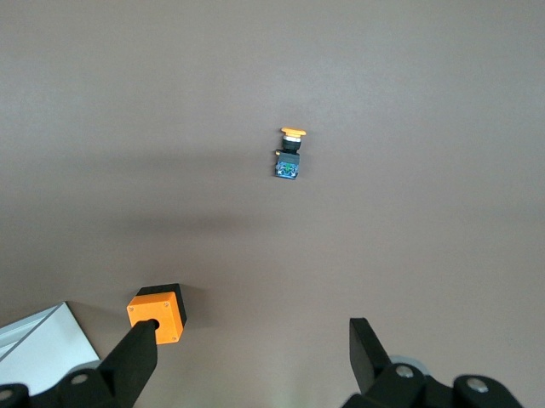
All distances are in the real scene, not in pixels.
est. distance the spot at (209, 344) to the spot at (174, 57) = 50.8 centimeters
closer to camera (the spot at (209, 344) vs the spot at (494, 25)) = the spot at (494, 25)
camera range to the spot at (199, 45) = 49.7 centimeters
lens-to-spot at (397, 126) distance = 53.4 centimeters
the spot at (174, 57) distance to camera = 50.1 centimeters
the spot at (453, 337) camera depth = 63.4 centimeters
the spot at (453, 337) distance from the spot at (494, 25) = 55.1 centimeters
